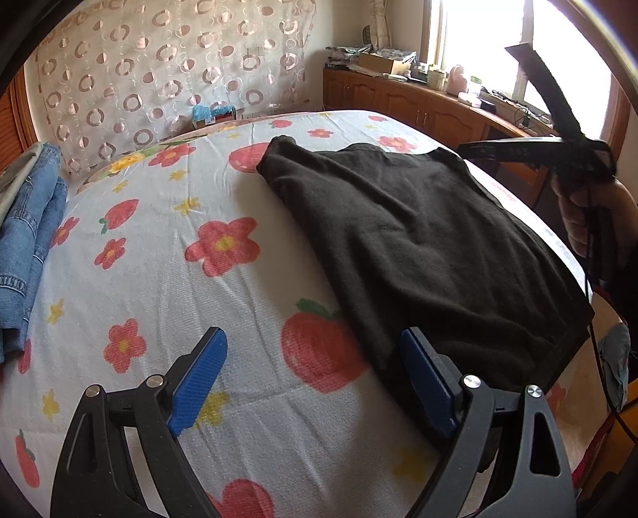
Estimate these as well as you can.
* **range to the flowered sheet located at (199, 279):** 14 cm.
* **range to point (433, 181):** 19 cm.
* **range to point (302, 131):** 28 cm.
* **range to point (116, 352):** 10 cm.
